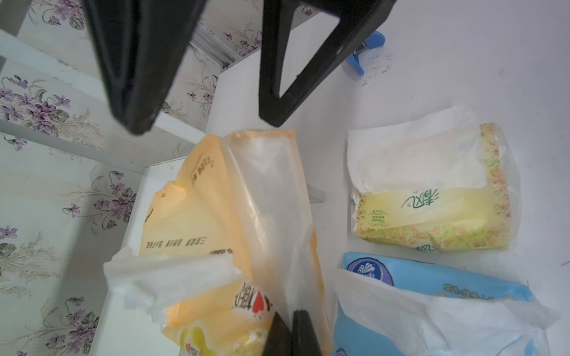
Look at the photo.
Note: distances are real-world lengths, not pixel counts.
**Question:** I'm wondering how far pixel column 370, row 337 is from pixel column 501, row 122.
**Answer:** Just about 0.220 m.

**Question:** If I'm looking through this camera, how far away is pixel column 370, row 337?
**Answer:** Approximately 0.190 m.

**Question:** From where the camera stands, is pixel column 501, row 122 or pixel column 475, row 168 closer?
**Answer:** Pretty sure it's pixel column 475, row 168.

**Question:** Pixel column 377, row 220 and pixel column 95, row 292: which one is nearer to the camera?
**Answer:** That would be pixel column 377, row 220.

